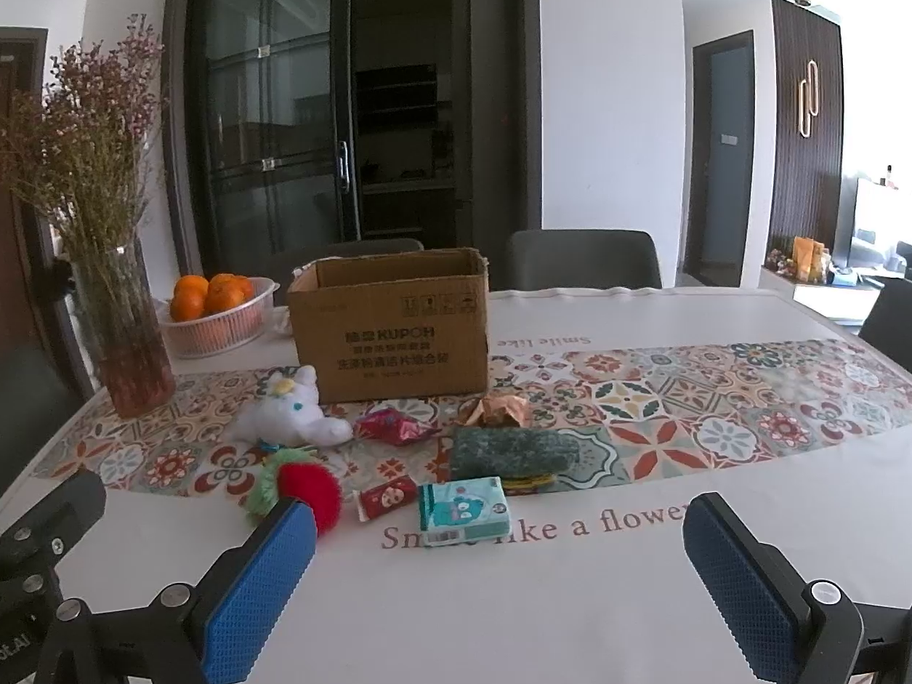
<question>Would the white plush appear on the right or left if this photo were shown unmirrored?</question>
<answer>Left.</answer>
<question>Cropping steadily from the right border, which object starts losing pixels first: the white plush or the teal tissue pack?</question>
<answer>The teal tissue pack.</answer>
